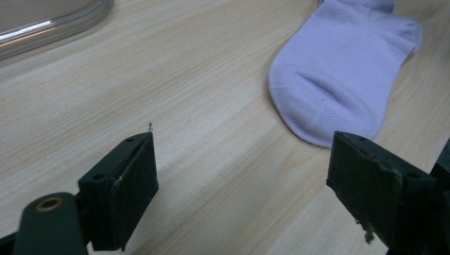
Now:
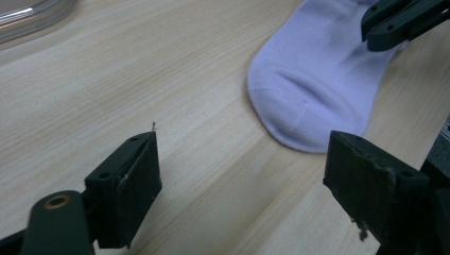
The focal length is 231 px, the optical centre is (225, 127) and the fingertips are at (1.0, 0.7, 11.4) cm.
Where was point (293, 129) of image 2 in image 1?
[313, 124]
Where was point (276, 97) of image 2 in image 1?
[296, 95]
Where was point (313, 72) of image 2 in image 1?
[330, 73]
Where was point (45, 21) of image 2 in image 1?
[81, 26]
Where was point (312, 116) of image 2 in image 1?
[330, 113]
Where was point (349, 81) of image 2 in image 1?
[364, 82]
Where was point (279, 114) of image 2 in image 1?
[299, 111]
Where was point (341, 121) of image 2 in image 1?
[357, 119]
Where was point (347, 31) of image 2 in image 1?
[361, 35]
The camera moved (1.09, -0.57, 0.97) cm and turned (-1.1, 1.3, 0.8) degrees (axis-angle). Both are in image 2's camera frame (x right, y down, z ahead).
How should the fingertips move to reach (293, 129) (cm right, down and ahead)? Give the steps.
Same point in image 1: (313, 124)
Lens distortion: small
With the camera's turn undone = (313, 124) rotated by (1.1, -1.3, -0.8) degrees = (307, 118)
Parallax in x = 307 - 293 = 14 px
Pixels from centre = 307 - 225 = 82 px
Depth = (focal length * move right - pixels from centre * move ahead) / parallax = (231 * 1.09 - 82 * 0.97) / 14 = (251.79 - 79.54) / 14 = 172.25 / 14 = 12.3 cm
Right of the camera = (x - centre x) * depth / focal length = (293 - 225) * 12.3 / 231 = 3.6 cm
Down from the camera = (y - centre y) * depth / focal length = (129 - 127) * 12.3 / 231 = 0.1 cm
Offset = (right, down, depth) - fingertips = (3.6, 0.1, 12.3) - (1.0, 0.7, 11.4) = (2.6, -0.6, 0.9) cm
Between the fingers? maybe
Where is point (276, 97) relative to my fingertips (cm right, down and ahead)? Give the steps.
Same point in image 1: (296, 95)
Lens distortion: small
With the camera's turn undone = (296, 95) rotated by (1.1, -1.3, -0.8) degrees = (290, 90)
Parallax in x = 290 - 276 = 14 px
Pixels from centre = 290 - 225 = 65 px
Depth = (focal length * move right - pixels from centre * move ahead) / parallax = (231 * 1.09 - 65 * 0.97) / 14 = (251.79 - 63.05) / 14 = 188.74 / 14 = 13.5 cm
Right of the camera = (x - centre x) * depth / focal length = (276 - 225) * 13.5 / 231 = 3.0 cm
Down from the camera = (y - centre y) * depth / focal length = (97 - 127) * 13.5 / 231 = -1.8 cm
Offset = (right, down, depth) - fingertips = (3.0, -1.8, 13.5) - (1.0, 0.7, 11.4) = (2.0, -2.5, 2.1) cm
Between the fingers? no
